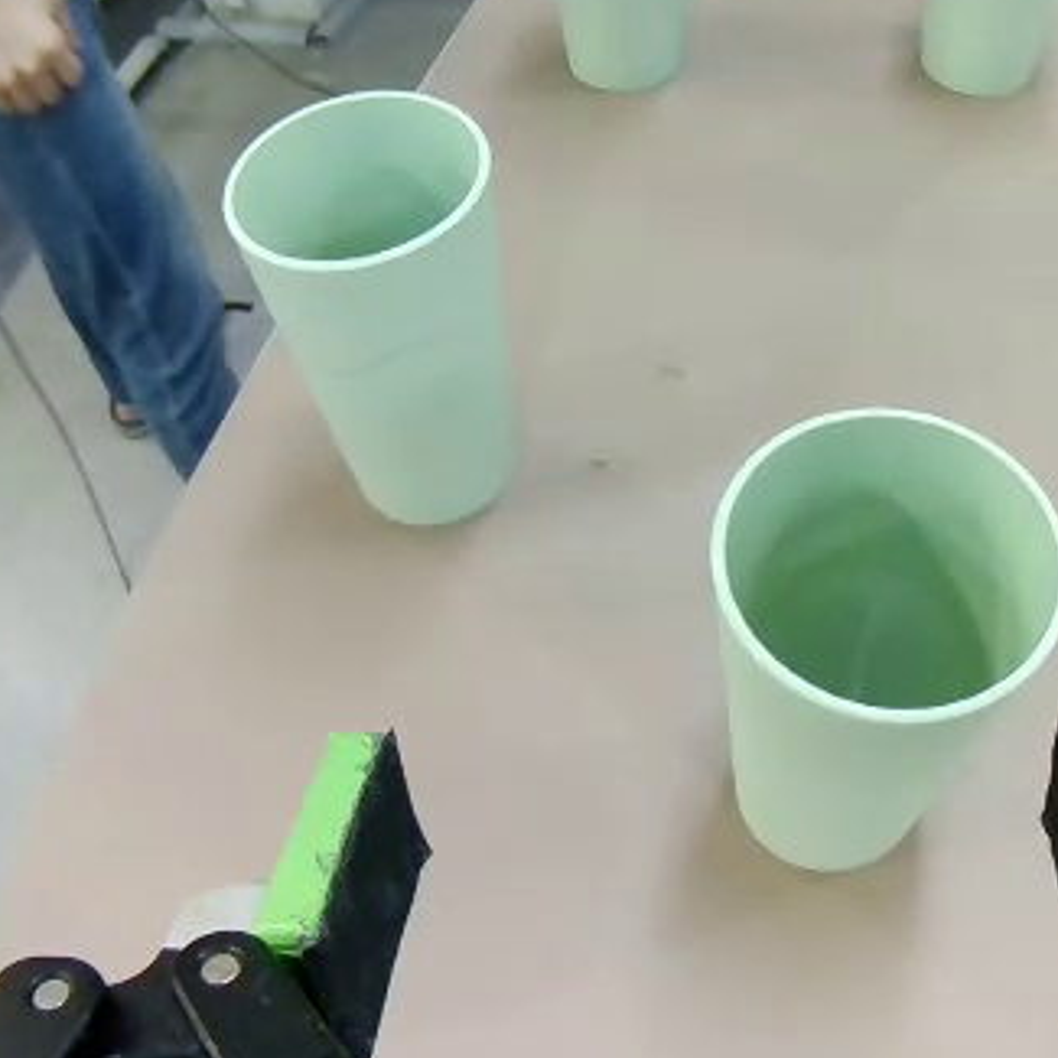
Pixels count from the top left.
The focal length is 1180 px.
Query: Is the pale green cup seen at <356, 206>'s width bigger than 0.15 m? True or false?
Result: false
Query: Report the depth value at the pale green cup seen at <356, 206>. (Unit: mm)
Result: Approximately 418 mm.
